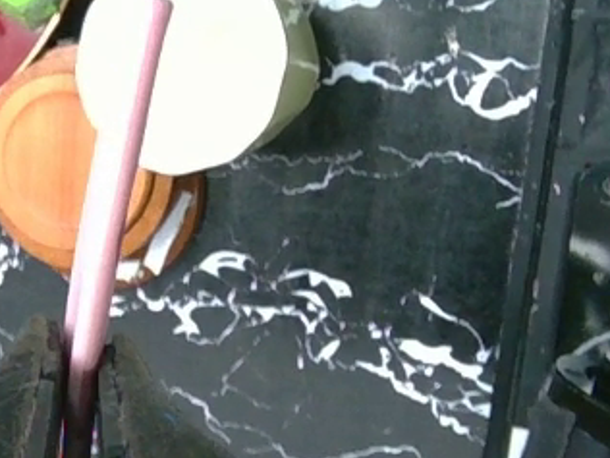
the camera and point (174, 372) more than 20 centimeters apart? Yes
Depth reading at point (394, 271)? Estimated at 42.7 centimeters.
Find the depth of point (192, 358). 45.4 centimeters, roughly.
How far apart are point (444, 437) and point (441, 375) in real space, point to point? Straight line: 3.2 centimeters.
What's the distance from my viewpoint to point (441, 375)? It's about 43.2 centimeters away.
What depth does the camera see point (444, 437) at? The camera is 43.6 centimeters from point (444, 437).
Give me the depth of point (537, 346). That's 42.2 centimeters.
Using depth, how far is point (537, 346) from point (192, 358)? About 16.8 centimeters, straight-line.
